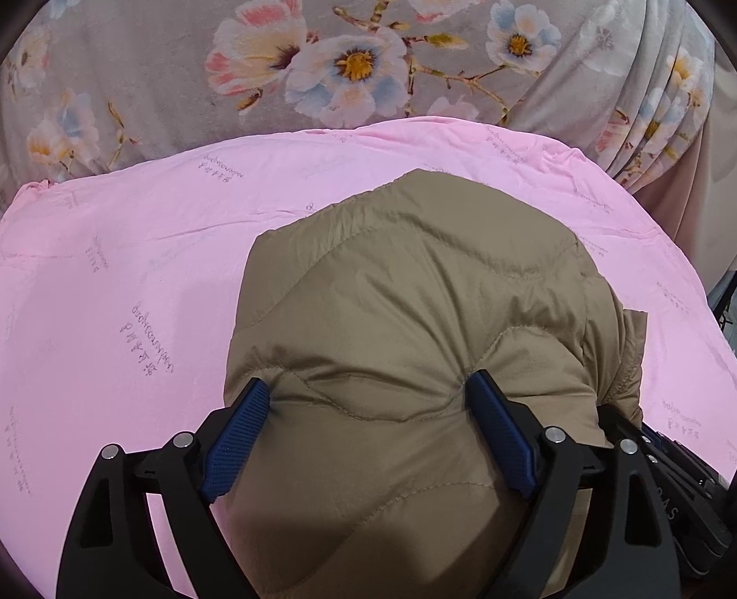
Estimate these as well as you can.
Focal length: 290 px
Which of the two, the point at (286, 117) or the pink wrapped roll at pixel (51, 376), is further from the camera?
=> not in frame
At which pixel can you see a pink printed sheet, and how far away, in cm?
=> (129, 275), 23.7 cm
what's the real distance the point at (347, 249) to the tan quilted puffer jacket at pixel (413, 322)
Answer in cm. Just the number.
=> 4.3
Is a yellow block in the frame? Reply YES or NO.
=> NO
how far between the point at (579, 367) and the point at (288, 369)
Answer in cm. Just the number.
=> 13.4
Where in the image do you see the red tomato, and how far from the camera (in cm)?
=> no red tomato visible
